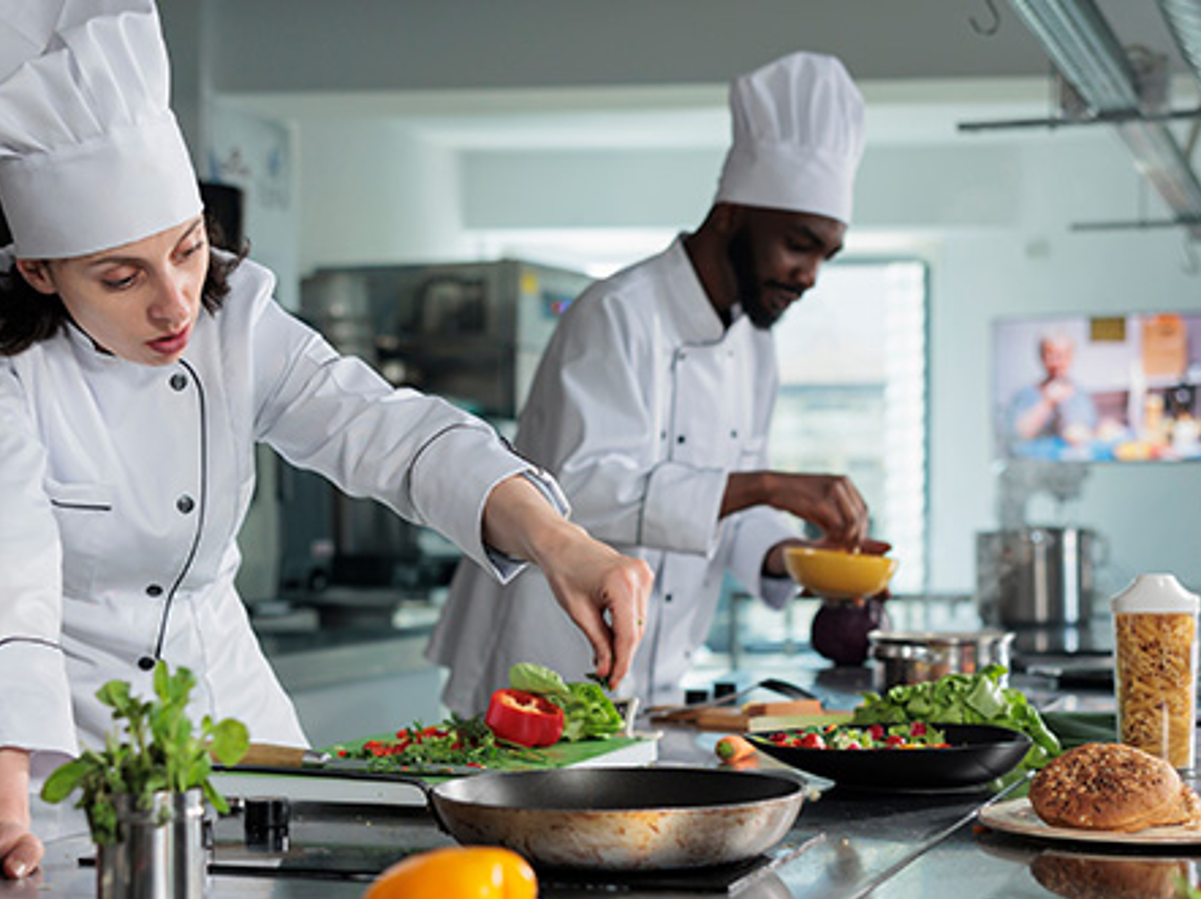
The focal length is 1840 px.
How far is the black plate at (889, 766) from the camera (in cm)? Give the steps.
Opposite edges: (754, 747), (1031, 747)
Actual size across the line of sight ≈ 28.0 cm
Size in the image = 1031 - 754 = 277 px
Depth = focal length * actual size / size in the image = 1840 * 28.0 / 277 = 186.0 cm
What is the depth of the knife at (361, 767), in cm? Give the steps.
Opposite edges: (243, 757), (476, 772)
Actual size across the line of sight ≈ 22.3 cm
Size in the image = sqrt((476 - 243)^2 + (772 - 757)^2) = 233 px
Depth = focal length * actual size / size in the image = 1840 * 22.3 / 233 = 176.1 cm
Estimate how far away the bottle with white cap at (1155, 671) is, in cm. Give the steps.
Opposite edges: (1162, 572), (1162, 759)
Actual size across the line of sight ≈ 20.8 cm
Size in the image = 759 - 572 = 187 px
Depth = focal length * actual size / size in the image = 1840 * 20.8 / 187 = 204.7 cm
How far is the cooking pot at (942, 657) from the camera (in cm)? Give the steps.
Opposite edges: (873, 657), (1011, 654)
Actual size across the line of sight ≈ 20.1 cm
Size in the image = sqrt((1011 - 873)^2 + (657 - 654)^2) = 138 px
Depth = focal length * actual size / size in the image = 1840 * 20.1 / 138 = 268.0 cm
